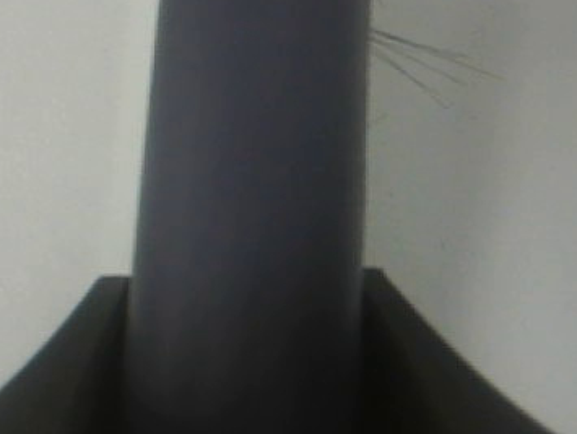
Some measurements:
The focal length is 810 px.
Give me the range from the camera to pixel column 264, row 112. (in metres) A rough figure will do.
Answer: approximately 0.09 m
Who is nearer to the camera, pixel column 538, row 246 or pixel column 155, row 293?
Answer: pixel column 155, row 293
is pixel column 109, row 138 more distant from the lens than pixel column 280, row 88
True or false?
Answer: true
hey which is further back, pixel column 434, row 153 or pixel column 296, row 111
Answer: pixel column 434, row 153
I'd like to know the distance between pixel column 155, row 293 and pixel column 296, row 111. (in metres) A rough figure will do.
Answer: approximately 0.03 m
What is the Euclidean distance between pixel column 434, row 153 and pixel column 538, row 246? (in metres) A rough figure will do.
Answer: approximately 0.04 m
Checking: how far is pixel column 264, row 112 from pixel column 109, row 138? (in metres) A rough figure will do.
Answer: approximately 0.15 m
